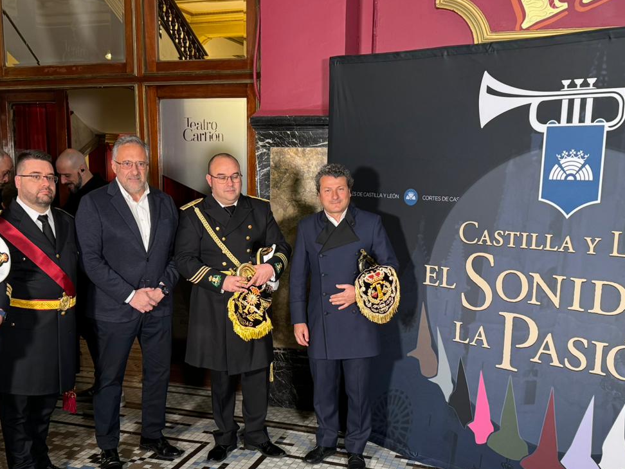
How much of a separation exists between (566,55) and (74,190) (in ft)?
9.95

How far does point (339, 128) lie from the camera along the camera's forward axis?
12.5 ft

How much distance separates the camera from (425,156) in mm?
3492

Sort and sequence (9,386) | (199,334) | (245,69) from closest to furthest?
(9,386) → (199,334) → (245,69)

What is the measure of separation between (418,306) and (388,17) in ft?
5.85

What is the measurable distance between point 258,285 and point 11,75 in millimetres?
2873

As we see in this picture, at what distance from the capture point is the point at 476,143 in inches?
130

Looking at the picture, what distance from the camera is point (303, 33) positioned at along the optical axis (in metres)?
4.20

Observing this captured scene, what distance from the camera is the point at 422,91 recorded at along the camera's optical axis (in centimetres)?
348

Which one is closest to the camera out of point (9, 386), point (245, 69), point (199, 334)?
point (9, 386)

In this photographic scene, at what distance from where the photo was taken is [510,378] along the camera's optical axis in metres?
3.21

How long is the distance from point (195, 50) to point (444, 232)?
89.3 inches

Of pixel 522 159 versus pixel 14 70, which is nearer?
pixel 522 159

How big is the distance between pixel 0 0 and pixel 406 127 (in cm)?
328

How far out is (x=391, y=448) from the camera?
12.1 feet

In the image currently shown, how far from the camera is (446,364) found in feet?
11.3

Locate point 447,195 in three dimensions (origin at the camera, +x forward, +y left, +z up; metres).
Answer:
(3.41, -0.66, 0.19)

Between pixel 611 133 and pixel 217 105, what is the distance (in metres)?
2.63

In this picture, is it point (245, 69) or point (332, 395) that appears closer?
point (332, 395)

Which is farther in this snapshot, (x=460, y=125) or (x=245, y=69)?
(x=245, y=69)

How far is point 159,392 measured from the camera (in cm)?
352

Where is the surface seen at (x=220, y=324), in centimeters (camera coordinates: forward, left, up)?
(342, 46, -46)

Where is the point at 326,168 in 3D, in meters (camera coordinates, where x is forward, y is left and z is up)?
(3.43, -0.07, 0.32)
